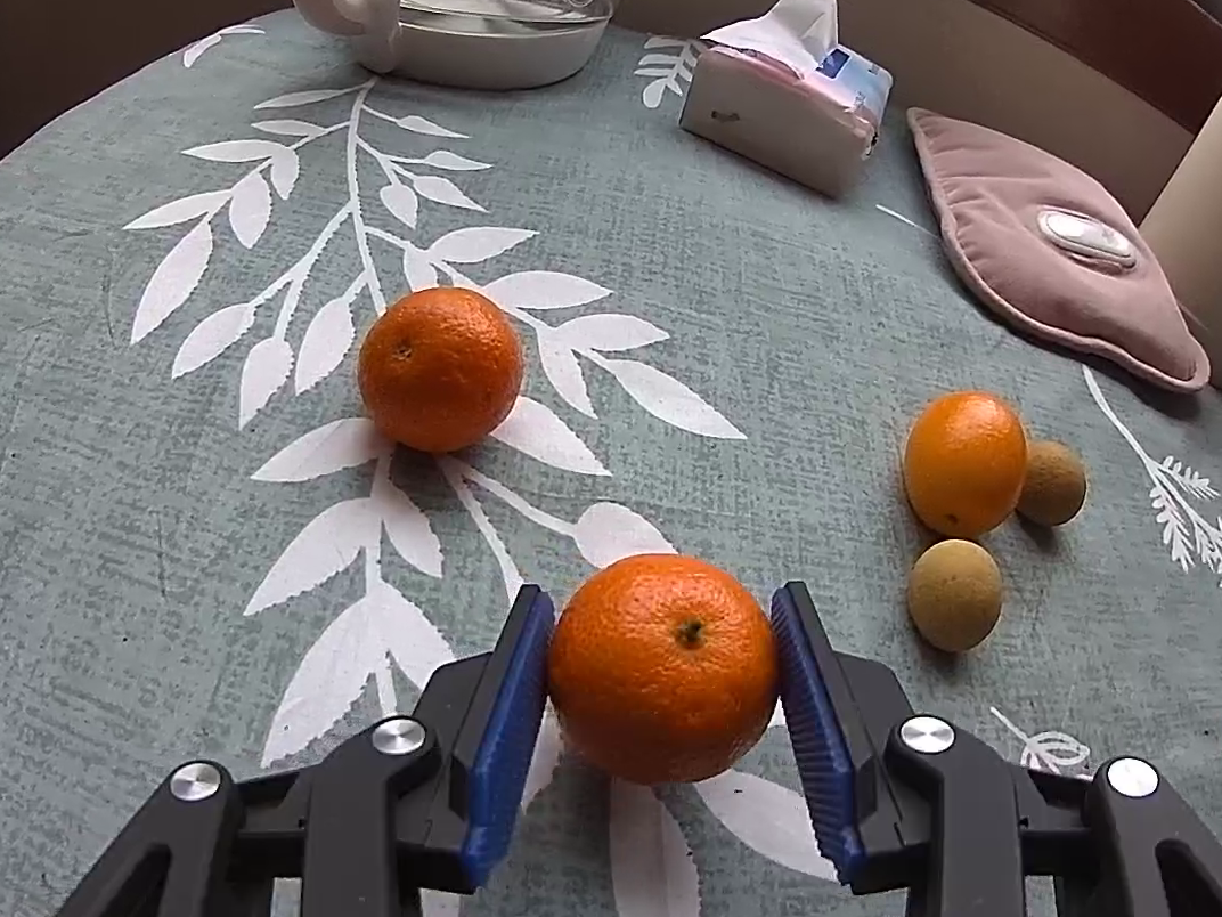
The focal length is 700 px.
From the tissue pack located at <784, 88> to the tangerine located at <665, 687>: what is the 3D move in camera-relative left/right, up/down and forward/back? Give it in m. Round it.
=> left: 0.06, down: 0.20 and back: 0.21
Is the tangerine less than 0.021m in width? (Y/N)
=> N
